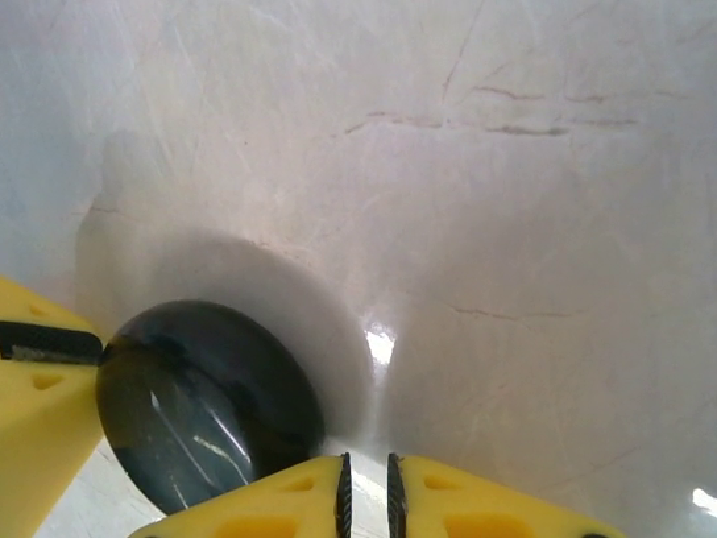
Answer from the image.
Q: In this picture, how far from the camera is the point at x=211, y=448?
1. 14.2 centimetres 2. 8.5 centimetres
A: 2
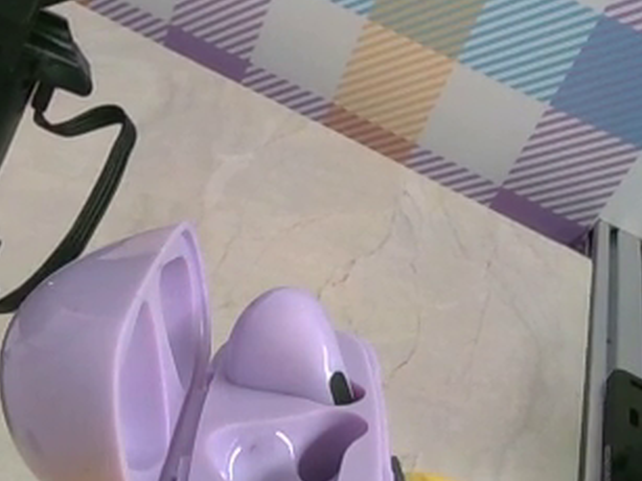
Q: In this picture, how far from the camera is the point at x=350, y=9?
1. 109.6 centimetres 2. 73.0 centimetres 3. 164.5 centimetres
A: 2
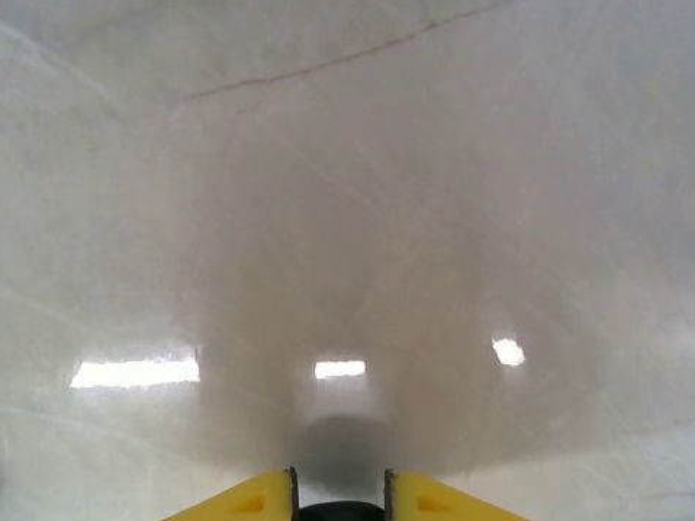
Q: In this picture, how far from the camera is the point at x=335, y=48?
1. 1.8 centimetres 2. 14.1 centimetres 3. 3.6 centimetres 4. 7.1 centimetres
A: 4
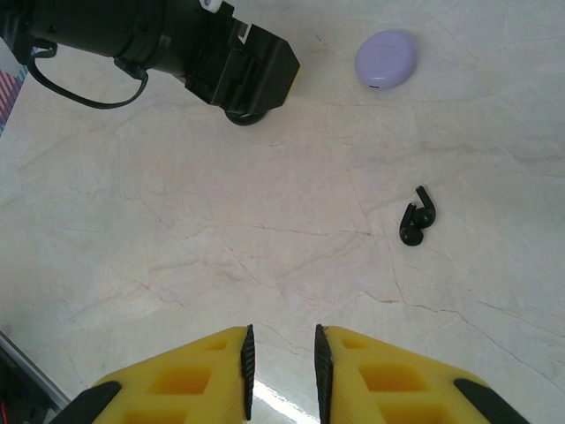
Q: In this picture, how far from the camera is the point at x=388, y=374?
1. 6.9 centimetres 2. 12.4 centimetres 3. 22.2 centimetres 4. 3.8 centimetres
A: 1
